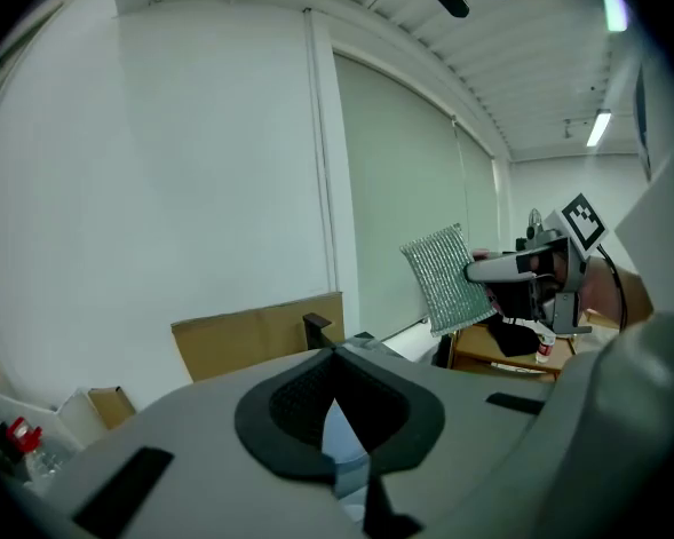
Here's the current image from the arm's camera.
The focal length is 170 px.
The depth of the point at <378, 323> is 114.3 centimeters.
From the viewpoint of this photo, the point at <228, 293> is 50.2 centimeters away.
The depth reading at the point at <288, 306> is 58.1 centimeters.
